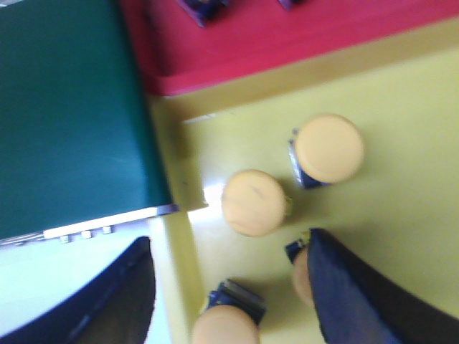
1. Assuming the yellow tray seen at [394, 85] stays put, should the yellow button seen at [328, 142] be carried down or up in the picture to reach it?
Up
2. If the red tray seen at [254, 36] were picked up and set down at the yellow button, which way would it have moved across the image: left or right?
Right
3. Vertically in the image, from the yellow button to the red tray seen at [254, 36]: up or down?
Up
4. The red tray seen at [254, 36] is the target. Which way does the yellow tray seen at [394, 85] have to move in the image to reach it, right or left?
Left
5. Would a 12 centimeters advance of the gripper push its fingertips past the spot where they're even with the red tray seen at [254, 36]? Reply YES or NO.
NO
